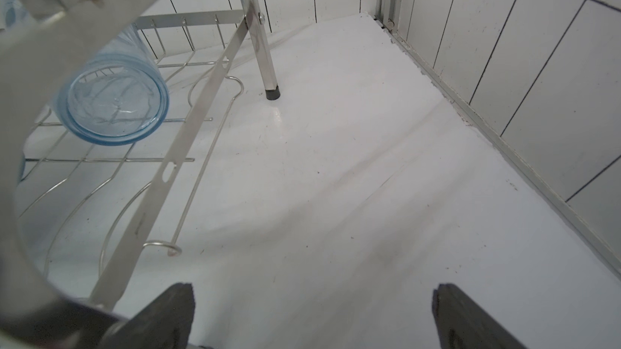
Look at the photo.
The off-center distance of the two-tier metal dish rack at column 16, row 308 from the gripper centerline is 7.2 cm left.
